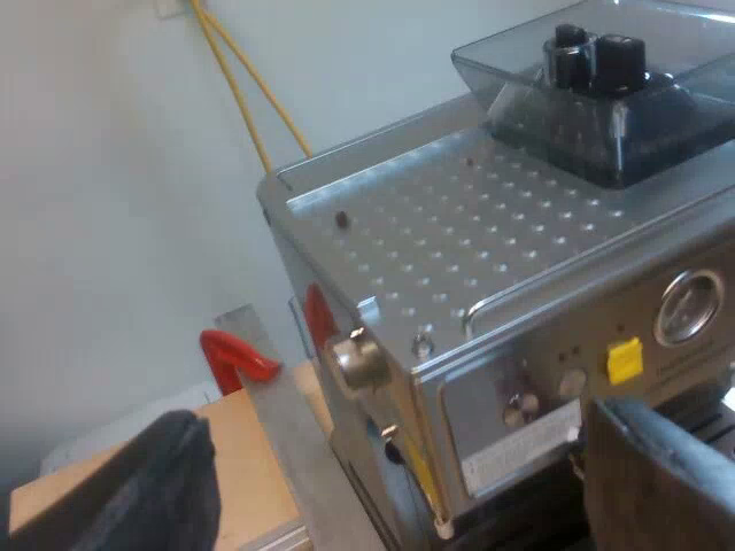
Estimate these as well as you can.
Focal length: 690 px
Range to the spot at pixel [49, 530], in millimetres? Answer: about 80 millimetres
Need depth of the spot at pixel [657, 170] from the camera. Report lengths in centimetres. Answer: about 38.7 centimetres
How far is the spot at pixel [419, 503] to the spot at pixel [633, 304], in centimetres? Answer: about 25.4 centimetres
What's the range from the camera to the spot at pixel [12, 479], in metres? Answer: about 1.014 metres
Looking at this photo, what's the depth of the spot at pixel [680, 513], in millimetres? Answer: about 86 millimetres
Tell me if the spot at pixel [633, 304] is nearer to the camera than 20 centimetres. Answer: nope
